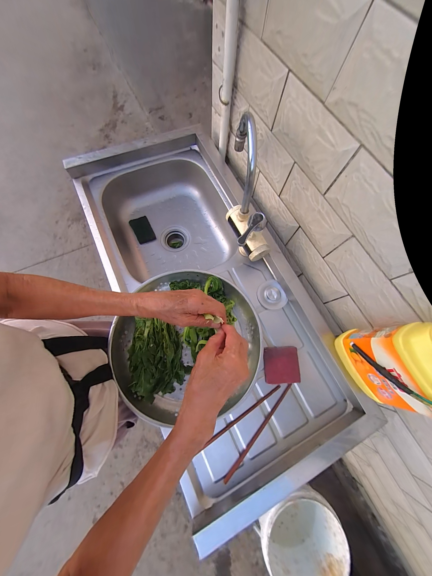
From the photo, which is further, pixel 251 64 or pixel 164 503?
pixel 251 64

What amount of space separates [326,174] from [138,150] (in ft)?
1.842

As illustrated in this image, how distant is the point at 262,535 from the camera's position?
696mm

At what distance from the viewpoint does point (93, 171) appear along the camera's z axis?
0.579 metres

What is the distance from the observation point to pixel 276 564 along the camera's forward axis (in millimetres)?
712

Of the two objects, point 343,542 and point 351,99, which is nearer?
point 351,99

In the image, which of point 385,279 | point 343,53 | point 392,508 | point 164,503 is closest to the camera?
point 164,503

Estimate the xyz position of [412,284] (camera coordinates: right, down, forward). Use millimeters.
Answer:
(323, -5, 303)

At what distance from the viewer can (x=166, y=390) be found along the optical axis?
16.25 inches

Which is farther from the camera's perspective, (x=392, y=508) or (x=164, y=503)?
(x=392, y=508)

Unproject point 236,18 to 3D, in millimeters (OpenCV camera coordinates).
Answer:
(42, -549, 375)

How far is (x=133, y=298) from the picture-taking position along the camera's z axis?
271mm

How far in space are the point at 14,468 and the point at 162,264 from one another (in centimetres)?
56.6

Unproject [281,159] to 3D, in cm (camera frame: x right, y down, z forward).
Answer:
(15.3, -30.1, 43.2)

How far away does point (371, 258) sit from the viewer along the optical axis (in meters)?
0.342

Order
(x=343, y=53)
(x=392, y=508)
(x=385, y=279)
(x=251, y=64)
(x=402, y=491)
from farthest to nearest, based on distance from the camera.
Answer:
(x=392, y=508) → (x=402, y=491) → (x=251, y=64) → (x=385, y=279) → (x=343, y=53)

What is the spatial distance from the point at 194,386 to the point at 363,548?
1521 millimetres

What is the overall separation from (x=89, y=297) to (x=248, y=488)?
479 mm

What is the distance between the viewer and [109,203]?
665mm

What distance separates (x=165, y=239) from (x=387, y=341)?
68.7cm

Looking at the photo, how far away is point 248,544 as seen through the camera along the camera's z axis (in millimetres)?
910

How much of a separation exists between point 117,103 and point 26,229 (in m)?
1.435

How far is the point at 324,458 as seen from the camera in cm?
37.9
